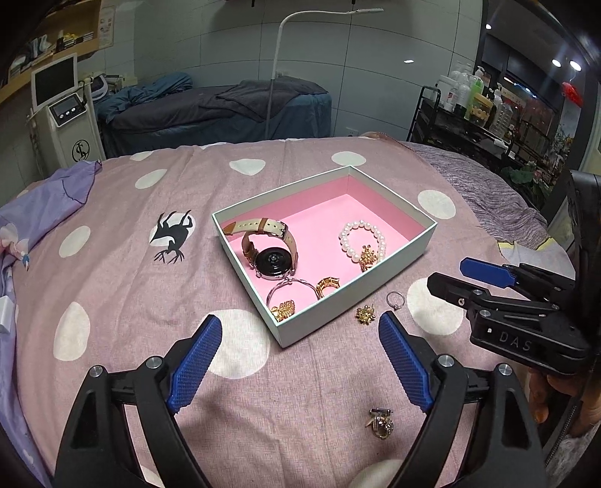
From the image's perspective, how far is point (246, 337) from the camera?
18.6 centimetres

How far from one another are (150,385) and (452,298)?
17.3cm

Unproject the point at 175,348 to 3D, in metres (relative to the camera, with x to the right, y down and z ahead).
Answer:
(-0.052, 0.040, 0.080)

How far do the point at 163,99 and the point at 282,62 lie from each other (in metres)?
0.818

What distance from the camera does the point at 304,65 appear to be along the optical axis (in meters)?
1.064

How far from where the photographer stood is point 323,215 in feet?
0.987

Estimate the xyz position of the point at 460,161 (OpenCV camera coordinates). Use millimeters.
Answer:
(417, -238, 462)

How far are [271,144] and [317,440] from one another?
52.9 cm

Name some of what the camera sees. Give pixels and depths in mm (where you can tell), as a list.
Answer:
- watch (272, 259): 241 mm
- purple garment (56, 195)
- silver bangle (291, 287)
- thin ring (395, 299)
- pale box (394, 195): 254 mm
- gold flower earring (365, 314): 201 mm

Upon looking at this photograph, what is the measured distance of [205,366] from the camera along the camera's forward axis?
88 millimetres

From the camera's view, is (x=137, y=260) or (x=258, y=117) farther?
(x=258, y=117)

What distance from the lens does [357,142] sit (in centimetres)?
49.1

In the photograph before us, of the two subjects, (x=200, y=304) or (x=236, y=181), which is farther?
(x=236, y=181)

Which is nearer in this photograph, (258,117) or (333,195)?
(333,195)

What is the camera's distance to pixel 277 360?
174mm

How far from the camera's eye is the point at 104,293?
0.189m

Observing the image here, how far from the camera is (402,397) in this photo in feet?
0.479

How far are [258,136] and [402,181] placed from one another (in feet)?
2.235
